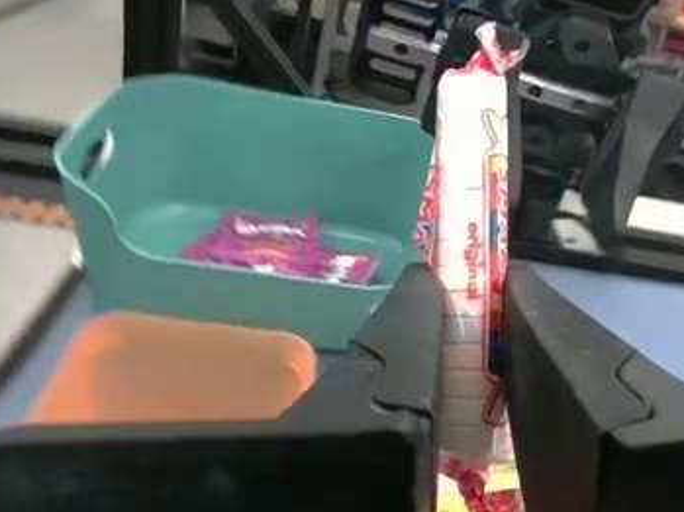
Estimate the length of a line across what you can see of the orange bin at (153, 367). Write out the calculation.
Actual span: about 12.9 cm
Edges: (57, 367), (314, 367)
Span in pixels = 314 - 57 = 257 px
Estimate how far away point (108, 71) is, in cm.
268.5
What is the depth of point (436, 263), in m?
0.10
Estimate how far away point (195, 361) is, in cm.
36.2
